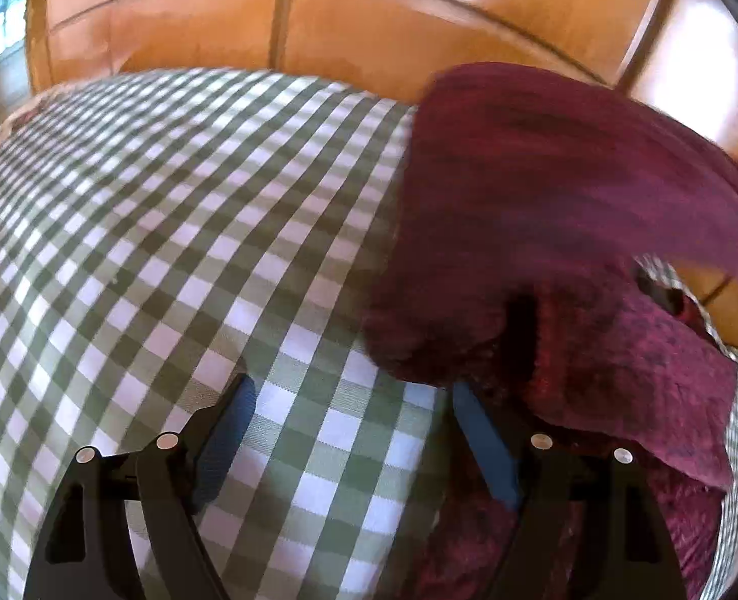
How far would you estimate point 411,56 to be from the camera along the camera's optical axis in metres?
0.238

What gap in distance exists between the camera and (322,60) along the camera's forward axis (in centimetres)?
26.0

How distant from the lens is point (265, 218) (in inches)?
6.10

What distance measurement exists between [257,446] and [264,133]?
0.642ft

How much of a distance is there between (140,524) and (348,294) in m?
0.138

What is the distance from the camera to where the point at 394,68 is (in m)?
0.253

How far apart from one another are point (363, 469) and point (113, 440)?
10.0 centimetres

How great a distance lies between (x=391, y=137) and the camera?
8.76 inches

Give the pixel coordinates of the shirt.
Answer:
[558,224]

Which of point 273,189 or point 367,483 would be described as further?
point 273,189

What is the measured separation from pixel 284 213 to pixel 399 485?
14.4 cm

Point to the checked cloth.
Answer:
[152, 244]

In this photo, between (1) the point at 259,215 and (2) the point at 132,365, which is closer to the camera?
(2) the point at 132,365

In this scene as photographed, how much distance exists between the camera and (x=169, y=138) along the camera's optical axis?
0.172 m

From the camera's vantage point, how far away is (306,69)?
272 millimetres

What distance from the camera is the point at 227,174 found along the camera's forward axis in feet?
0.543

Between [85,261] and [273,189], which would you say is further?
[273,189]

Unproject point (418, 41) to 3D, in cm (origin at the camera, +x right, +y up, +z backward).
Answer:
(5.4, 25.2, -22.2)

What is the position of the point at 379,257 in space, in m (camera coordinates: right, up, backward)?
(0.005, 0.022, -0.161)
